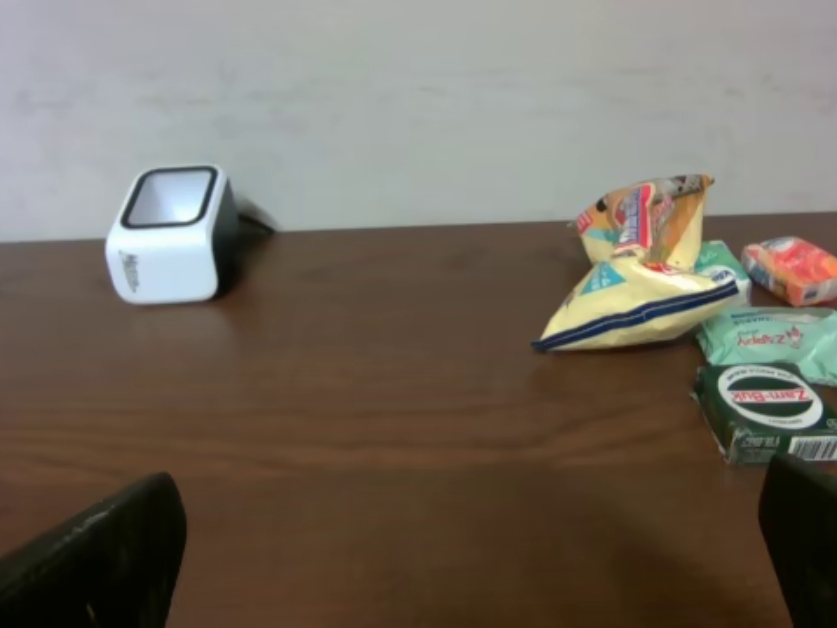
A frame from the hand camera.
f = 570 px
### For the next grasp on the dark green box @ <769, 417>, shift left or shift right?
right

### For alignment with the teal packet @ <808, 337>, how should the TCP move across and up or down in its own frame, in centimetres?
22.8 centimetres to the right, then 9.9 centimetres down

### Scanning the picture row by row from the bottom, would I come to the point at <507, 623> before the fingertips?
yes

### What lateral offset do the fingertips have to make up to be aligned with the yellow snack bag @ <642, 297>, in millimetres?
117 millimetres to the right

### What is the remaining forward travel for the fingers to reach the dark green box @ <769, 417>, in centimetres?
18.7 centimetres

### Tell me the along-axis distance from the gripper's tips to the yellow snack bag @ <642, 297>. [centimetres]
26.9 centimetres

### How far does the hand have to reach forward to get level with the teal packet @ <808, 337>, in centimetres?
26.0 centimetres

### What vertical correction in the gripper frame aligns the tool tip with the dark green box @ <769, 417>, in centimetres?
11.1 centimetres down

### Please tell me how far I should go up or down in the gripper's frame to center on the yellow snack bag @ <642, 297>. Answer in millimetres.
74 millimetres down

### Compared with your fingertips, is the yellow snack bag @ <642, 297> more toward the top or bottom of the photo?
top

